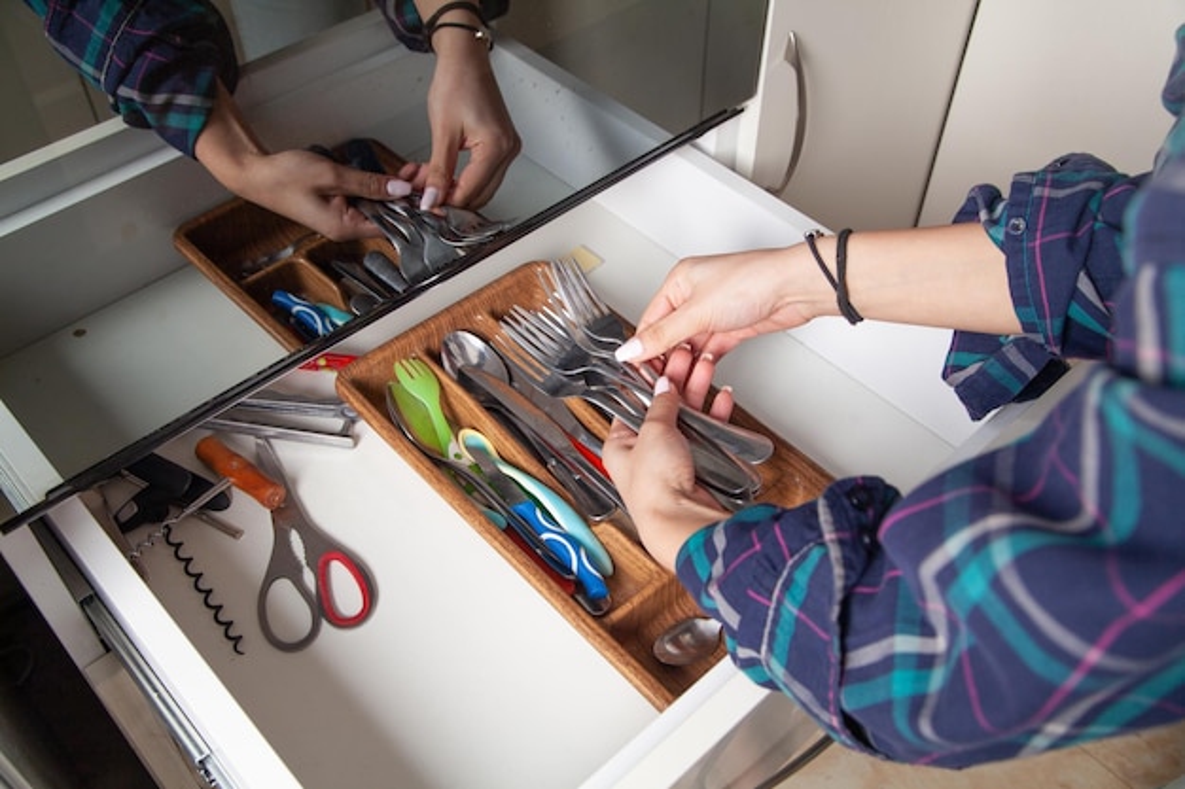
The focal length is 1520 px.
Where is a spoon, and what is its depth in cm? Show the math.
Location: (553, 456)
Edges: (449, 333), (616, 511)
Span in pixels = sqrt((616 - 449)**2 + (511 - 333)**2) = 244 px
Actual span ~ 14.7 cm
Depth = focal length * actual span / span in pixels = 1520 * 14.7 / 244 = 91.6 cm
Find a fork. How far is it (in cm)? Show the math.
Location: (606, 366)
Edges: (506, 316), (769, 456)
Span in pixels = sqrt((769 - 506)**2 + (456 - 316)**2) = 298 px
Actual span ~ 18.9 cm
Depth = focal length * actual span / span in pixels = 1520 * 18.9 / 298 = 96.4 cm
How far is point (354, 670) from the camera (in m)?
0.863
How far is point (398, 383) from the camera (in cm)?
97.1
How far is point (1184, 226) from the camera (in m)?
0.545
